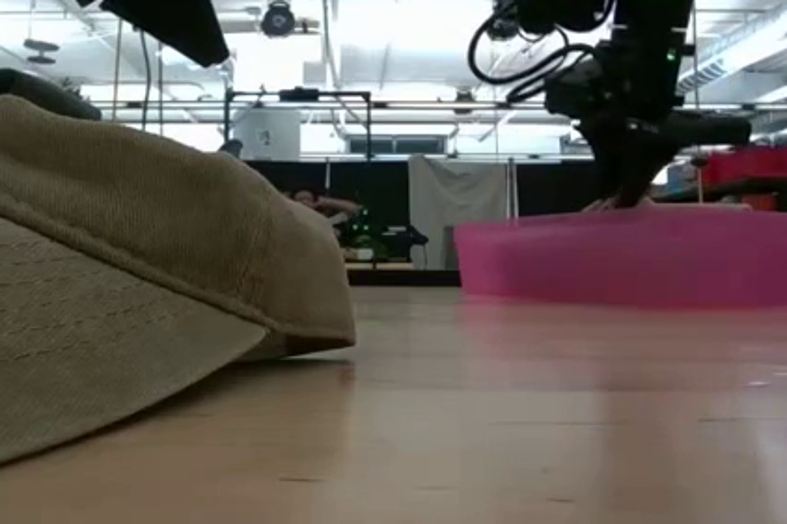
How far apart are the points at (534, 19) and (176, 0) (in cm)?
32.1
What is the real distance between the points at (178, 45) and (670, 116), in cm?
35.9
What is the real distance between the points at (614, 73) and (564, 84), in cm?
3.8
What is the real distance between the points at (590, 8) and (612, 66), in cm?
7.7
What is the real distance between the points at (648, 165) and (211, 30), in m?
0.376
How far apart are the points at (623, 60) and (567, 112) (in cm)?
6.2
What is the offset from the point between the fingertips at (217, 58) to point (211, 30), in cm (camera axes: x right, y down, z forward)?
0.1, -1.2, -2.3
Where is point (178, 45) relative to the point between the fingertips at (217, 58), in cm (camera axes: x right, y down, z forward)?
-2.5, -0.8, -0.2
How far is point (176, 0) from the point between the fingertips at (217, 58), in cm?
4.9
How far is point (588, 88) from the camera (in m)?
0.462
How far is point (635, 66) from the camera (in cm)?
47.8
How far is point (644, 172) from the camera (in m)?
0.516
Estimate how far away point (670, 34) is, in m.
0.477
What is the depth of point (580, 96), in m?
0.468
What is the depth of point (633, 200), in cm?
52.9
